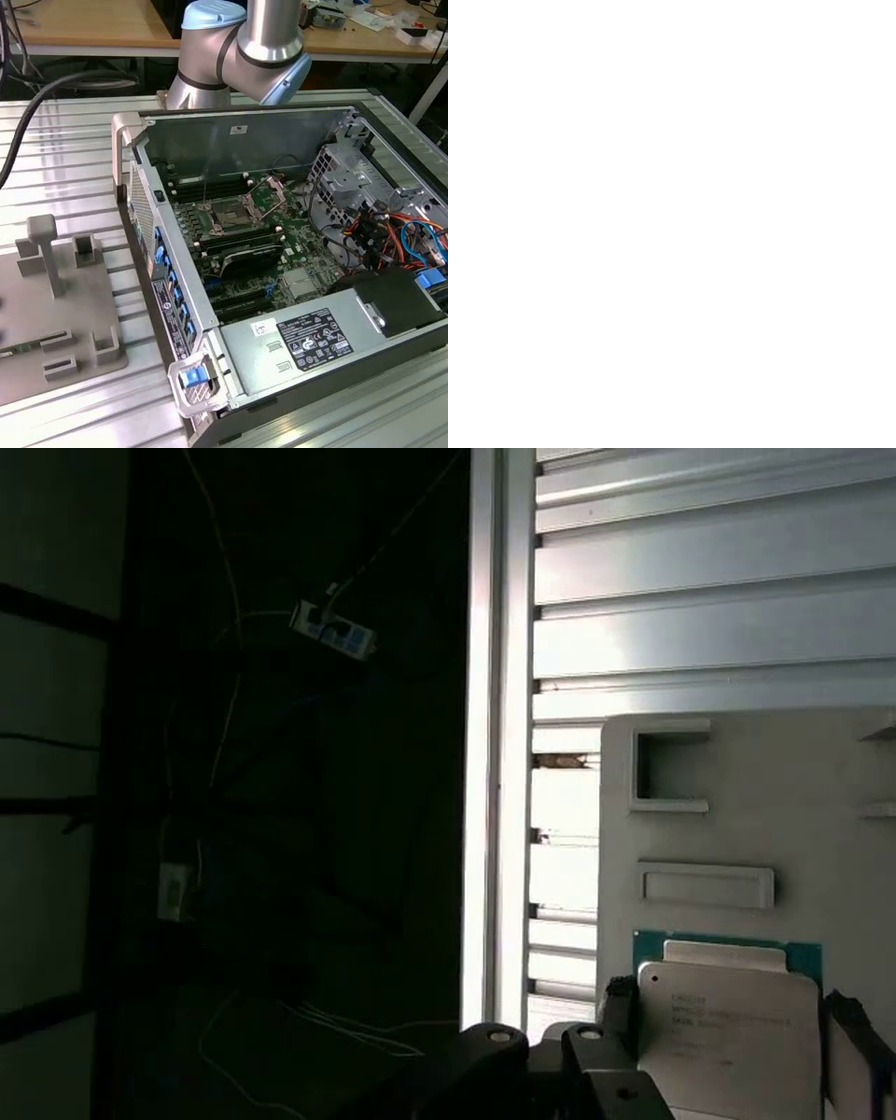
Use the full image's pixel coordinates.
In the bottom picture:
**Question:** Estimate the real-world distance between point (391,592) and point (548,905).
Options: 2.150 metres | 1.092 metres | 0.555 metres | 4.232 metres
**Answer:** 1.092 metres

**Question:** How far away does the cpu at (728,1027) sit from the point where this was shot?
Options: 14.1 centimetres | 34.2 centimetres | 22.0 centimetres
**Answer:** 14.1 centimetres

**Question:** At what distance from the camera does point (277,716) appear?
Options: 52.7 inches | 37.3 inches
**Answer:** 52.7 inches

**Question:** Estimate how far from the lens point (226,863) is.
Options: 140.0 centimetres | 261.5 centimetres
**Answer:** 140.0 centimetres

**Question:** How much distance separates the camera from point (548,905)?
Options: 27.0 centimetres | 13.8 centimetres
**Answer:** 27.0 centimetres

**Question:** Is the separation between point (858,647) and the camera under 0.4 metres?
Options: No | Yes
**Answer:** Yes

